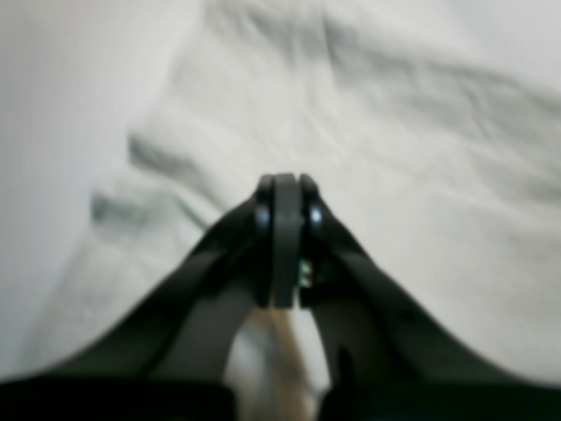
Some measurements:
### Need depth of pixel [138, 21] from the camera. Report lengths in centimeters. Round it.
I'd say 17 cm.

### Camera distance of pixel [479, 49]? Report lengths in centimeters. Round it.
About 17 cm from the camera.

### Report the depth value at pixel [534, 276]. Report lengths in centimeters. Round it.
About 16 cm.

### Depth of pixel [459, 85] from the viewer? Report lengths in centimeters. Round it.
Pixel [459, 85] sits about 17 cm away.

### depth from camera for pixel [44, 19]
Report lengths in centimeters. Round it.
About 17 cm from the camera.

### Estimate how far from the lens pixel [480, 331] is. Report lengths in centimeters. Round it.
The camera is 15 cm from pixel [480, 331].

